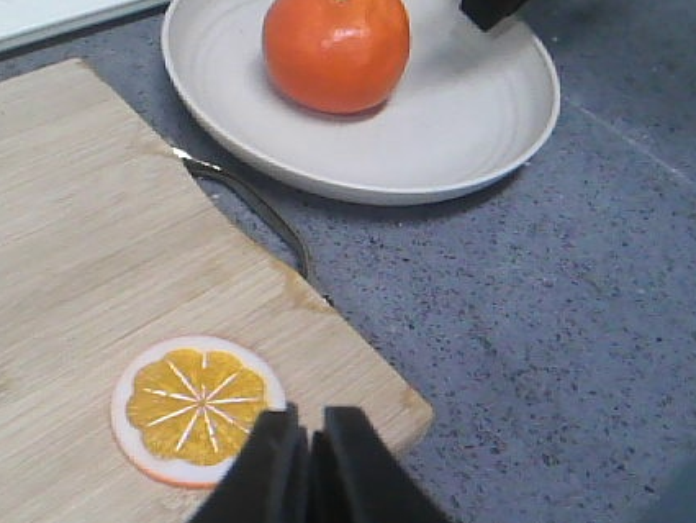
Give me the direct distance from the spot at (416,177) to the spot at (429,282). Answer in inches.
2.4 inches

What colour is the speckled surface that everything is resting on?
The speckled surface is blue-grey.

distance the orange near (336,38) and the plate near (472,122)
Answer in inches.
3.7 inches

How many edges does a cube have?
Twelve edges

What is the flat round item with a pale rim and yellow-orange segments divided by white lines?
It is a citrus slice, or an imitation of one, that looks like a slice of orange.

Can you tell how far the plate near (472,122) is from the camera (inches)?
16.7 inches

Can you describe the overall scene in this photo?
A light wooden board lies on a speckled blue-grey surface, with a citrus slice resting on it. Beyond it, a pale round plate holds a round orange-red fruit, and a thin, curved metal object pokes out from under the board. Dark gripper fingers show at the bottom edge.

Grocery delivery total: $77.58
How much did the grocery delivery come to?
The grocery delivery came to $77.58.

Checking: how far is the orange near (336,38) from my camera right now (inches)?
14.5 inches

